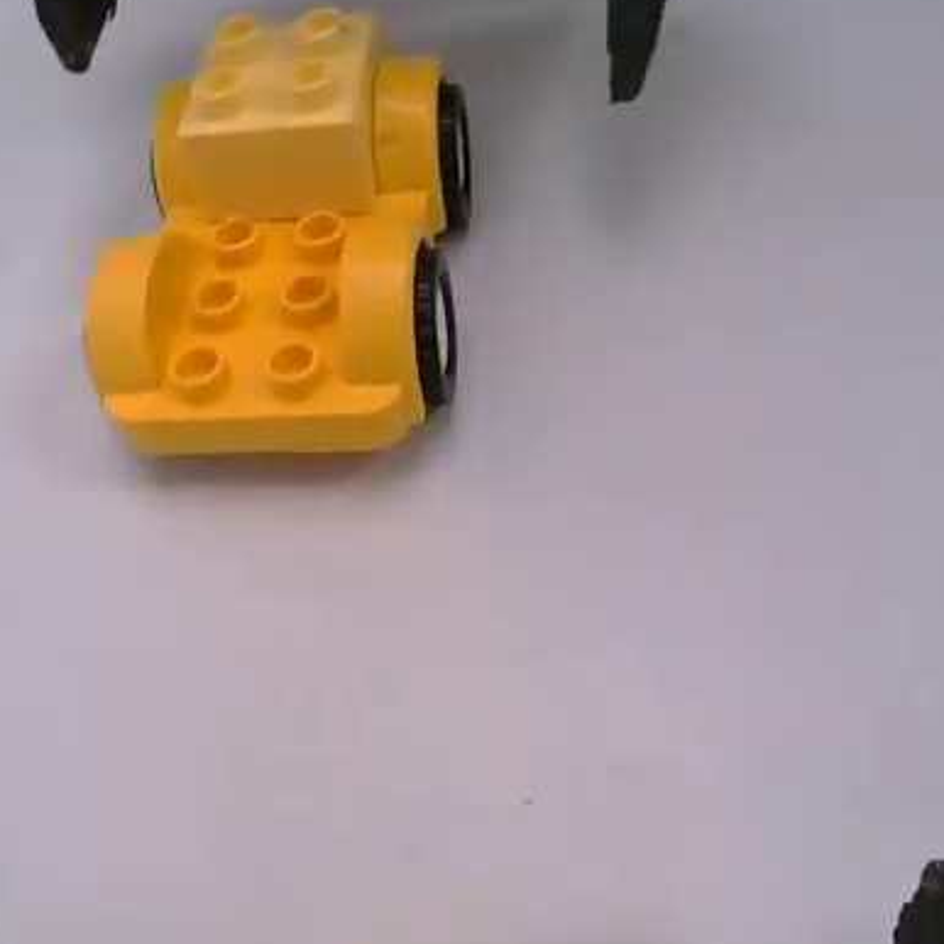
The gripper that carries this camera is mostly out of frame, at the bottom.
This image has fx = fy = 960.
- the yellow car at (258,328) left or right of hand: left
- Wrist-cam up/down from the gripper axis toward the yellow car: up
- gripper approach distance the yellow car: 3.7 in
